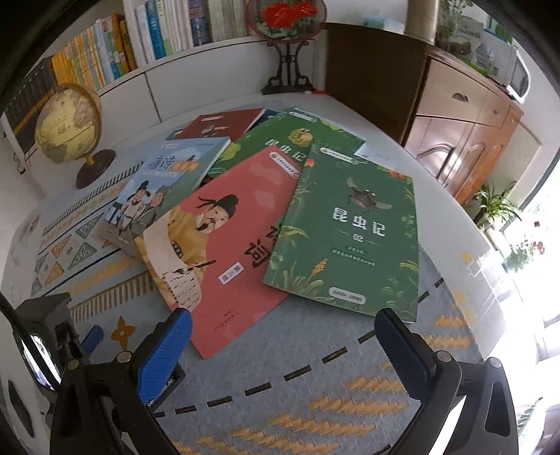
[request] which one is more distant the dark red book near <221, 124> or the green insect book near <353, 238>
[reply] the dark red book
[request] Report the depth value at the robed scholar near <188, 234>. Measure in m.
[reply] 0.226 metres
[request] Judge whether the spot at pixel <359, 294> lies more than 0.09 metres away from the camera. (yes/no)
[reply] yes
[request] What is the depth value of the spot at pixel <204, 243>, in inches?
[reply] 8.8 inches
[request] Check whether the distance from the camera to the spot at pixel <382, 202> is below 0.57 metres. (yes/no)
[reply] yes
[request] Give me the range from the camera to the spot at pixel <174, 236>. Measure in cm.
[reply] 22.4 centimetres
